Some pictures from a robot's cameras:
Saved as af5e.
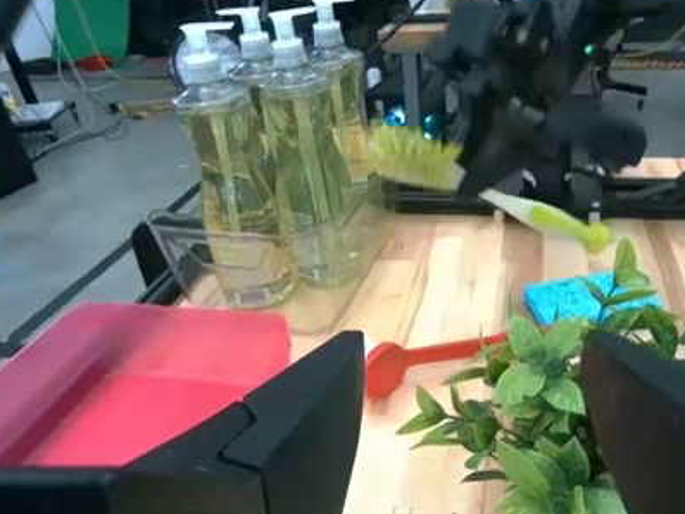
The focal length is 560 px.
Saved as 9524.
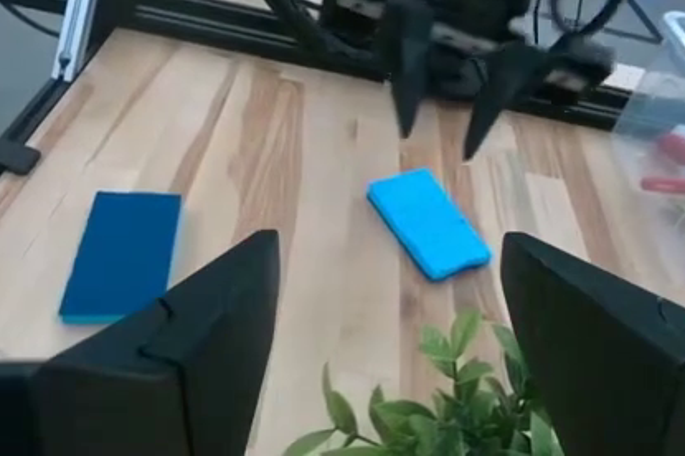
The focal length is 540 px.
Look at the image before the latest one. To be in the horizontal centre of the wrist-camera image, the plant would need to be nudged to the left.
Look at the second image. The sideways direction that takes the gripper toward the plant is right.
